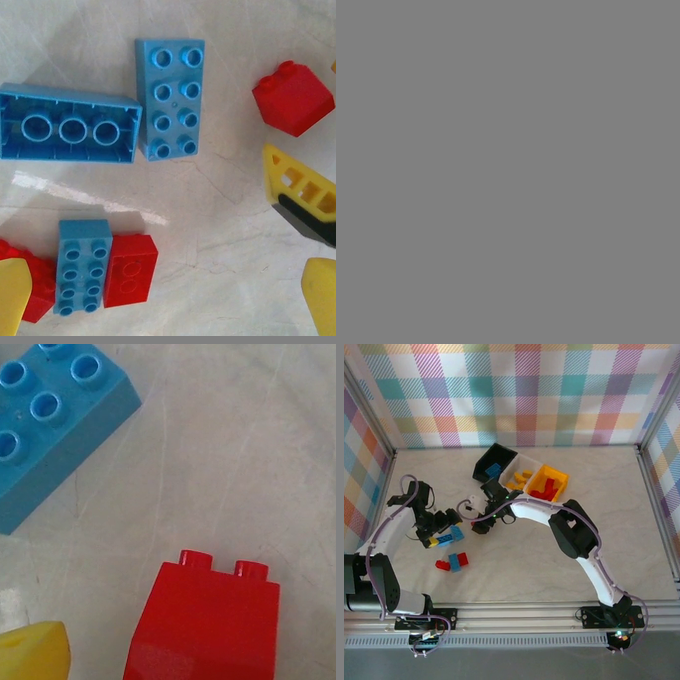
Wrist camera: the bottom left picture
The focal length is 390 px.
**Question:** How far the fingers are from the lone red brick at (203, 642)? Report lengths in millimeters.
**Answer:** 7

